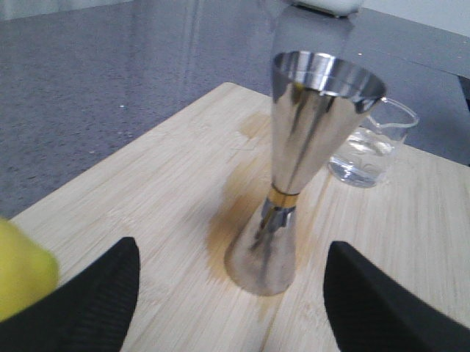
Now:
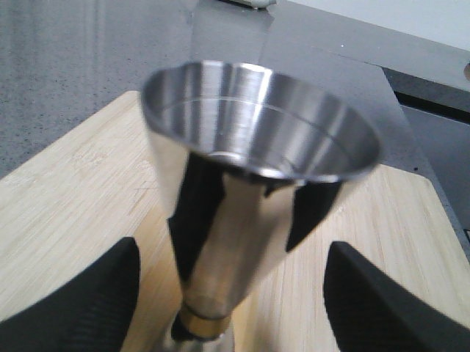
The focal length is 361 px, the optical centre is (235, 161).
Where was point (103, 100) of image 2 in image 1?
[205, 88]
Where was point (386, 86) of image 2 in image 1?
[459, 94]
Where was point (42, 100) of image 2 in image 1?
[163, 86]
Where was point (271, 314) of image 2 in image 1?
[321, 234]
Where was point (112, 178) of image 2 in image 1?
[215, 140]
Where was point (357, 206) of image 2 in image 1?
[403, 182]
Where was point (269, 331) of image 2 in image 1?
[318, 242]
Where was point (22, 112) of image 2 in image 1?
[150, 93]
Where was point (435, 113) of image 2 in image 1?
out of view
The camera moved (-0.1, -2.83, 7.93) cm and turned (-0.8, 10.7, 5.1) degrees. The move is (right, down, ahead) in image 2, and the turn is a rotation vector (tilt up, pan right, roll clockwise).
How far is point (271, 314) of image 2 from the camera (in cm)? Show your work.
In image 1: (321, 234)
Lens distortion: small
With the camera's turn undone = (321, 234) rotated by (0.8, -10.7, -5.1) degrees = (258, 222)
Shift in y = 222 − 314 = -92 px
Pixels from centre = 222 − 161 = 61 px
Depth = (focal length × move down − pixels from centre × move ahead) / shift = (361 × (-2.83) − 61 × 7.93) / (-92) = (-1021.63 − 483.73) / (-92) = -1505.36 / (-92) = 16.4 cm
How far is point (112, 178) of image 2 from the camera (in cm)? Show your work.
In image 1: (215, 140)
Lens distortion: small
With the camera's turn undone = (215, 140) rotated by (0.8, -10.7, -5.1) degrees = (144, 139)
Shift in y = 139 − 178 = -39 px
Pixels from centre = 139 − 161 = -22 px
Depth = (focal length × move down − pixels from centre × move ahead) / shift = (361 × (-2.83) − (-22) × 7.93) / (-39) = (-1021.63 − (-174.46)) / (-39) = -847.17 / (-39) = 21.7 cm
